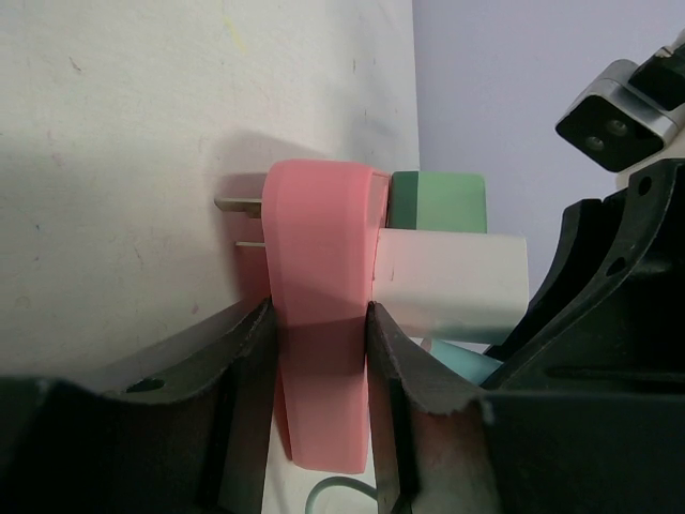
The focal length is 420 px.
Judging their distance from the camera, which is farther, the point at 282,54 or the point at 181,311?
the point at 282,54

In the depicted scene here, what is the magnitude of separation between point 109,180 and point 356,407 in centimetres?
11.2

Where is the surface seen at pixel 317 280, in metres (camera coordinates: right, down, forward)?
(-0.007, 0.006, 0.128)

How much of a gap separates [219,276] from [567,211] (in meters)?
0.175

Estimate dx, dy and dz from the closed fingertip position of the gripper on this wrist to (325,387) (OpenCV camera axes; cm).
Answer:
(0.1, 2.8, 0.1)

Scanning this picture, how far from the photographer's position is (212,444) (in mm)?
69

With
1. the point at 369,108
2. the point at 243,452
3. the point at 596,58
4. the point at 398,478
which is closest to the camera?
the point at 398,478

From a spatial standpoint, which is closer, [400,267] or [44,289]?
[44,289]

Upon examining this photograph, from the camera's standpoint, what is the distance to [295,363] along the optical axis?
145mm

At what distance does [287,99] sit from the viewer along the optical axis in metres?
0.186

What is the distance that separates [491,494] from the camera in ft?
0.117

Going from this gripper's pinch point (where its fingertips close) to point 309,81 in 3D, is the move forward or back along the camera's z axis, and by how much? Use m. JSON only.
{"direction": "forward", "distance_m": 0.061}

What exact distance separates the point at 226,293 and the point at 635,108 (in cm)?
18.5

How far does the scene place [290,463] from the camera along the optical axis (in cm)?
18.2

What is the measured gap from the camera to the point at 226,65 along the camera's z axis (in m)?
0.142

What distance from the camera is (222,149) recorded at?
13.9 centimetres

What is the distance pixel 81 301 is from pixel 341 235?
0.066 m

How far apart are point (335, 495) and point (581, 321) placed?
0.166 m

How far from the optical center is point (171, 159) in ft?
0.380

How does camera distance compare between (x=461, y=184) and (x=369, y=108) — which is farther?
(x=369, y=108)

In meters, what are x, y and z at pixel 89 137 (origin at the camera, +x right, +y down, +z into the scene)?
(-0.055, -0.027, 0.091)

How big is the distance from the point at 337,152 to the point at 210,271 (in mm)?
143

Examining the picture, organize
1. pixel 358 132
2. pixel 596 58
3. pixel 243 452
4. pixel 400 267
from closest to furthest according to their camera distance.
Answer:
pixel 243 452 → pixel 400 267 → pixel 358 132 → pixel 596 58

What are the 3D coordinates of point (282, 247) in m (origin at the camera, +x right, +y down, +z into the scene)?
(-0.017, -0.003, 0.123)

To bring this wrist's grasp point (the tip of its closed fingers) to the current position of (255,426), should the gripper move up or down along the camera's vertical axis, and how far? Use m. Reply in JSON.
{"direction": "down", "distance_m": 0.023}

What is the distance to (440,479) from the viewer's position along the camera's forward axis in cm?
5.2

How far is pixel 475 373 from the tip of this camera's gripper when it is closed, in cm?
6.8
